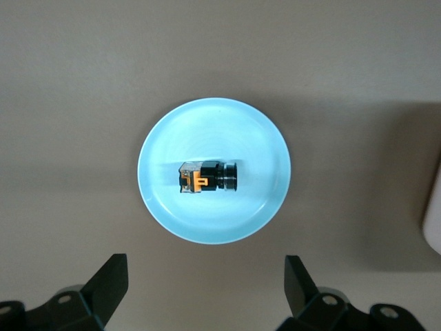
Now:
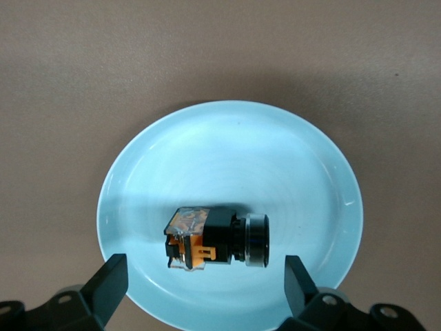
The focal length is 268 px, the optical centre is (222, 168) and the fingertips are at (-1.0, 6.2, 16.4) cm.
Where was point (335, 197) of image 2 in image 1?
[276, 156]
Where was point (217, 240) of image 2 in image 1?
[208, 174]
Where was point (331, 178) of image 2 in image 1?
[273, 144]
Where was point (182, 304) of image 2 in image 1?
[186, 225]
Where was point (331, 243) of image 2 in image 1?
[275, 183]
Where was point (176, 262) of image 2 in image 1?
[184, 189]
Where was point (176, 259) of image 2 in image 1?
[184, 187]
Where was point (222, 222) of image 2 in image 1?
[211, 165]
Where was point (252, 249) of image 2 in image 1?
[227, 180]
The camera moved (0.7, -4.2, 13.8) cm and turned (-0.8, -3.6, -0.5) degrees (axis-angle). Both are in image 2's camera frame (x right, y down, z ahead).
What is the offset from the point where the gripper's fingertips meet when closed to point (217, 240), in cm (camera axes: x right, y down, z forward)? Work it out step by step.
In image 1: (208, 174)
Lens distortion: small
With the camera's turn undone = (208, 174) rotated by (0.8, 3.6, 0.5) degrees = (225, 170)
Parallax in y = 170 − 240 = -70 px
Pixels from centre = 170 − 168 = 2 px
Depth = (focal length × move down − pixels from centre × move ahead) ÷ parallax = (268 × (-4.2) − 2 × 13.8) ÷ (-70) = (-1125.6 − 27.6) ÷ (-70) = -1153.2 ÷ (-70) = 16.5 cm
Right of the camera = (x − centre x) × depth ÷ focal length = (217 − 222) × 16.5 ÷ 268 = -0.3 cm
Down from the camera = (y − centre y) × depth ÷ focal length = (240 − 168) × 16.5 ÷ 268 = 4.4 cm
From the fingertips = (right, down, depth) − fingertips = (-0.3, 4.4, 16.5) − (-1.0, 6.2, 16.4) = (0.7, -1.8, 0.1) cm
If I closed now, would that point be between the fingertips? maybe
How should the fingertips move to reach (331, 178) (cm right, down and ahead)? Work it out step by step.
In image 1: (273, 144)
Lens distortion: small
With the camera's turn undone = (273, 144) rotated by (0.8, 3.6, 0.5) degrees = (291, 140)
Parallax in x = 291 − 331 = -40 px
Pixels from centre = 291 − 222 = 69 px
Depth = (focal length × move right − pixels from centre × move ahead) ÷ parallax = (268 × 0.7 − 69 × 13.8) ÷ (-40) = (187.6 − 952.2) ÷ (-40) = -764.6 ÷ (-40) = 19.1 cm
Right of the camera = (x − centre x) × depth ÷ focal length = (331 − 222) × 19.1 ÷ 268 = 7.8 cm
Down from the camera = (y − centre y) × depth ÷ focal length = (178 − 168) × 19.1 ÷ 268 = 0.7 cm
From the fingertips = (right, down, depth) − fingertips = (7.8, 0.7, 19.1) − (-1.0, 6.2, 16.4) = (8.8, -5.5, 2.7) cm
If I closed now, would that point be between the fingertips? no
